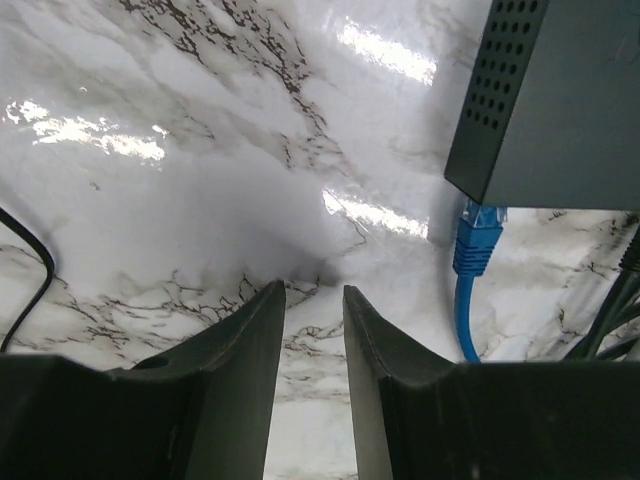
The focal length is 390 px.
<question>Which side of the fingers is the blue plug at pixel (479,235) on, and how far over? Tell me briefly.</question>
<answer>That's 2.4 inches to the right.</answer>
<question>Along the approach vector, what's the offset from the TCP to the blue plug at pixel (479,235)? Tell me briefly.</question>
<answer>About 0.4 inches along the axis.</answer>
